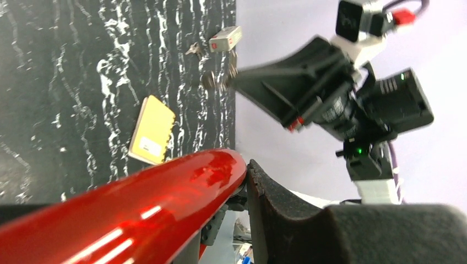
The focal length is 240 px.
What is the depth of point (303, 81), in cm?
25.6
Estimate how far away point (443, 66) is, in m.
0.61
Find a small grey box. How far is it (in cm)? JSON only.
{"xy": [224, 40], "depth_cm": 60.8}
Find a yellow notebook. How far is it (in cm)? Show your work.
Pixel: (156, 118)
Endpoints: (144, 161), (162, 102)
Apparent size = √((162 - 144)² + (161 - 102)²) = 62 px
Physical size ≈ 11.1 cm
Depth = focal length · physical size / apparent size = 240 · 11.1 / 62 = 43.0 cm
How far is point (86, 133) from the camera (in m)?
0.31
